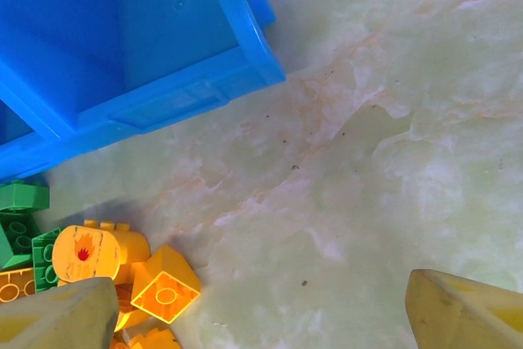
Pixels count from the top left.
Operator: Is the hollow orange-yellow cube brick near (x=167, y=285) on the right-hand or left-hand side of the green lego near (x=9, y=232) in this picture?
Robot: right
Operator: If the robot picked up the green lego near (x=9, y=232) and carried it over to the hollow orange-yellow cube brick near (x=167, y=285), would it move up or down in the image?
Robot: down
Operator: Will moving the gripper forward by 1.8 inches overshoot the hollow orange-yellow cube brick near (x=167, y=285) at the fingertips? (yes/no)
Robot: no
